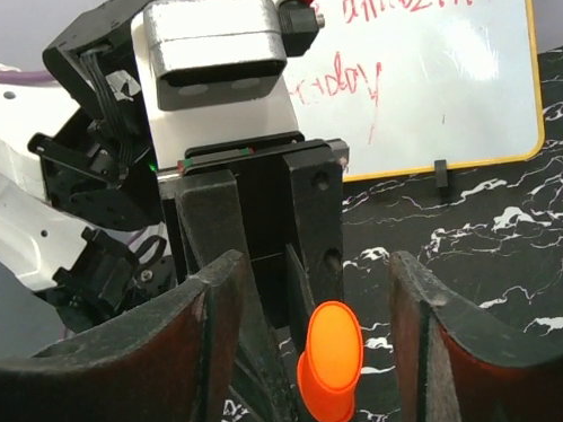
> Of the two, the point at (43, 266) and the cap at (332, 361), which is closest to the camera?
the cap at (332, 361)
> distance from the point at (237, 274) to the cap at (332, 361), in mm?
approximately 35 millimetres
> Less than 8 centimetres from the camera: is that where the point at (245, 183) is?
nope
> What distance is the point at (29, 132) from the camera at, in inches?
approximately 11.9 inches
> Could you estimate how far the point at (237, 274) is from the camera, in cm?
approximately 13.7 centimetres
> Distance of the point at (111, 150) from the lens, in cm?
approximately 27.4 centimetres
